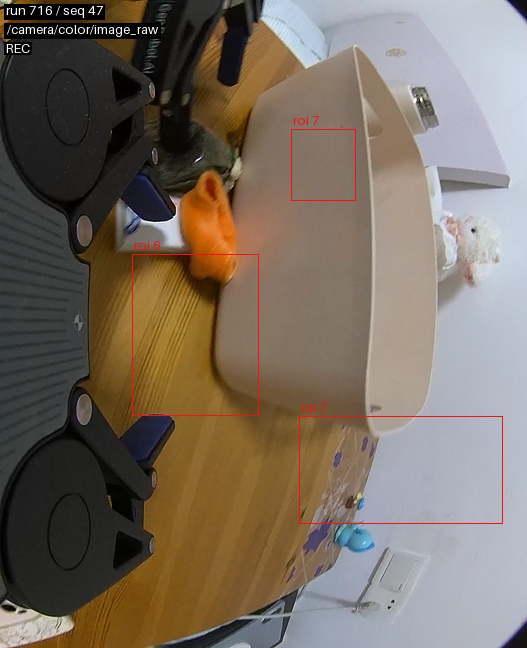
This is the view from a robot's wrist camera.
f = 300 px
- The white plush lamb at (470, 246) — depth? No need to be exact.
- It's roughly 39 cm from the lens.
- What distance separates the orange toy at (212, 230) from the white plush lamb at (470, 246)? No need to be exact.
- Roughly 47 cm in a straight line.
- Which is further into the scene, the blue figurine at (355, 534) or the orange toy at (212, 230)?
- The more distant is the blue figurine.
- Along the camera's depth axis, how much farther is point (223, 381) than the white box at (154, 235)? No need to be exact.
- Point (223, 381) sits 6 cm further back.
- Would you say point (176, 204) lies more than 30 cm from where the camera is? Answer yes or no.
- No
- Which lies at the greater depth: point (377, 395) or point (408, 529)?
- Point (408, 529) is further away.
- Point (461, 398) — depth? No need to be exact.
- 41 cm or so.
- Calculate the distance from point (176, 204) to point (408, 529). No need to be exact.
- Approximately 58 cm.
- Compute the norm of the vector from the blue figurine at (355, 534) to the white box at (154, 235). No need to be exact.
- Straight line: 50 cm.
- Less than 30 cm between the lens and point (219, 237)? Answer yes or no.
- Yes
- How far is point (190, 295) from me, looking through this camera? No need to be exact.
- Around 19 cm.
